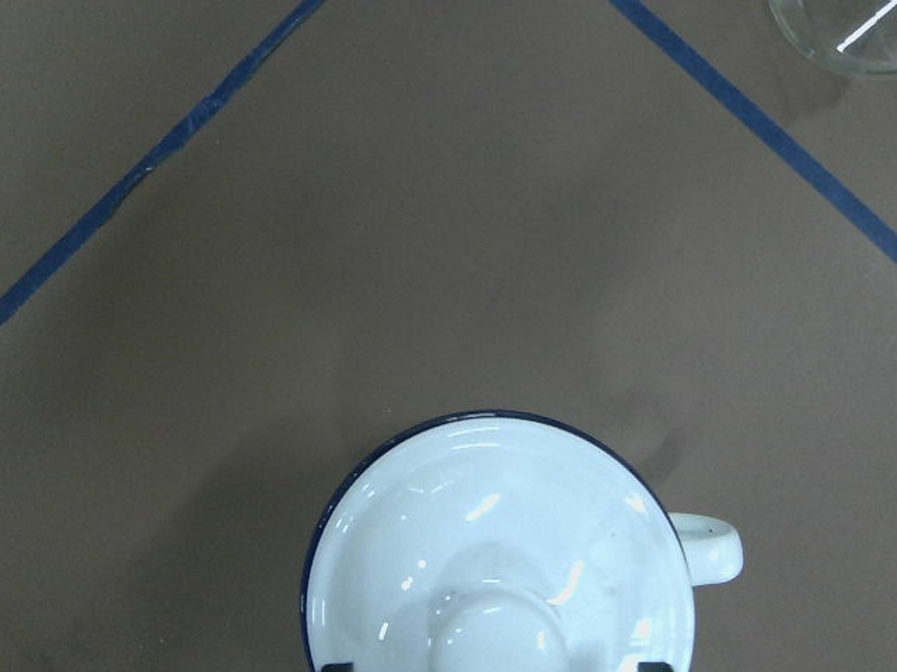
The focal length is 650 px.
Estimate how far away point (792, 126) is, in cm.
28.8
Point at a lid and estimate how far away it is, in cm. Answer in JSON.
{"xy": [494, 542], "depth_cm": 17.4}
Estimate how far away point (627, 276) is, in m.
0.287
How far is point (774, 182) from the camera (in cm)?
28.6
